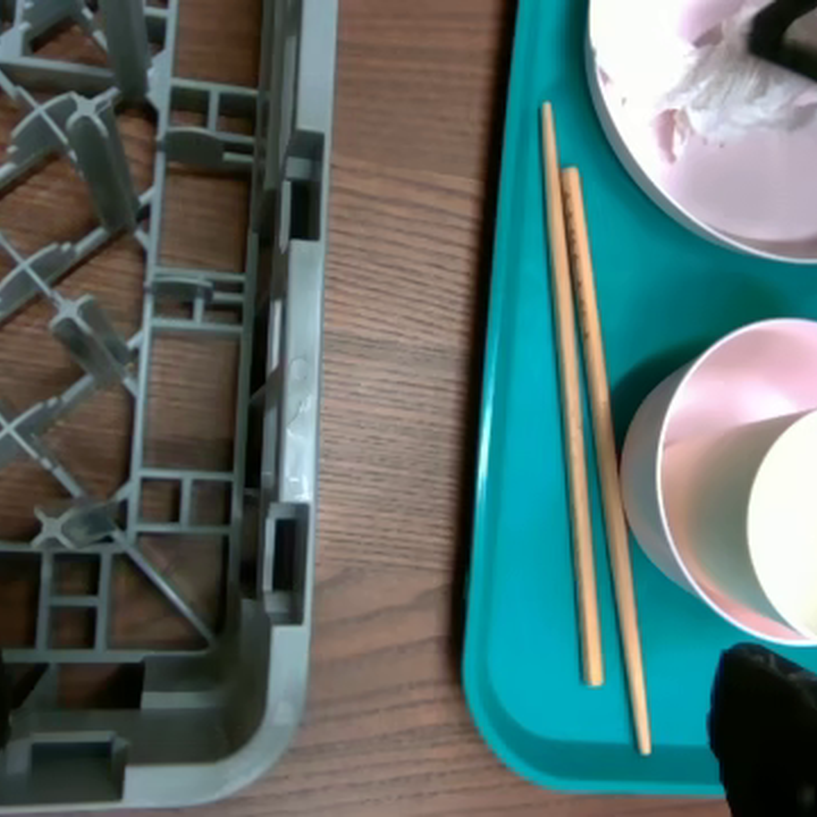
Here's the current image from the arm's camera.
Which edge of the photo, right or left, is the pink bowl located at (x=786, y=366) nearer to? Right
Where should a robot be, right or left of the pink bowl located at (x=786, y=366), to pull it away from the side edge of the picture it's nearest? Left
